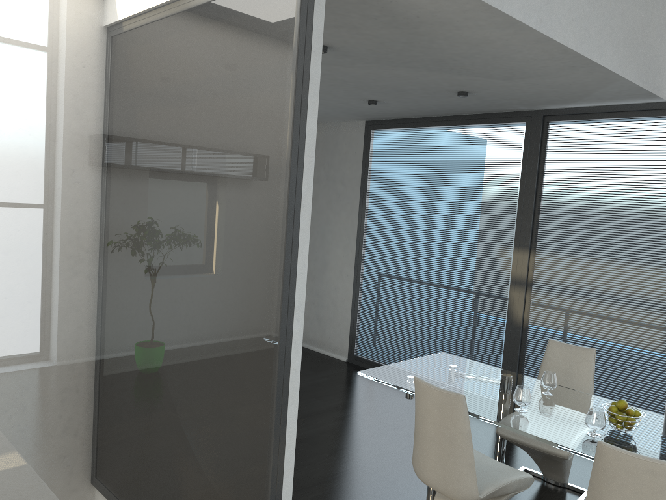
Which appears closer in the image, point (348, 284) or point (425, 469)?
point (425, 469)

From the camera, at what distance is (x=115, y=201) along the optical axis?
1.60m

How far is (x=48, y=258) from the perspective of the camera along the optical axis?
4.89 ft

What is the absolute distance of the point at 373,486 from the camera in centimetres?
372

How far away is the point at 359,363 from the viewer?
6.42 metres

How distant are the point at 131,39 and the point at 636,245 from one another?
4041 millimetres

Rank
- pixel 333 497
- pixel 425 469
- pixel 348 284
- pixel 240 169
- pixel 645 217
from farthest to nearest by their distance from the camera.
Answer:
pixel 348 284 → pixel 645 217 → pixel 333 497 → pixel 425 469 → pixel 240 169

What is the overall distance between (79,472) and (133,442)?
0.16 m

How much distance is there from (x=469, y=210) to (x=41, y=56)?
14.6 feet

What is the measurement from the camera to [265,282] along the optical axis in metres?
1.99

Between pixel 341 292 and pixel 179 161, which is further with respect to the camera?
pixel 341 292

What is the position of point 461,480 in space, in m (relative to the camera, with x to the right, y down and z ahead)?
(0.62, 1.10, 2.76)

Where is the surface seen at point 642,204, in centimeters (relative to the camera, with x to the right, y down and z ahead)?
(233, -35, 435)

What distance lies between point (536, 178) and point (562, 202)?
31cm

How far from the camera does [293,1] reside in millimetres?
1941

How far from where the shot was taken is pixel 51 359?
5.00 feet

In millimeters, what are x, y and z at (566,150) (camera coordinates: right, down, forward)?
(1929, -818, 4758)

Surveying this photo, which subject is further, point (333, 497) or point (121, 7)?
point (333, 497)

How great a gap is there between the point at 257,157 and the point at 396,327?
440 cm

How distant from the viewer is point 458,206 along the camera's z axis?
18.0 ft

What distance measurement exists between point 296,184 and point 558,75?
240 centimetres

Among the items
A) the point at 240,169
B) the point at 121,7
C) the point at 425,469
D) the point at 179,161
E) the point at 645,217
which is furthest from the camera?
the point at 645,217

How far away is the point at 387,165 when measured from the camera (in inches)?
241
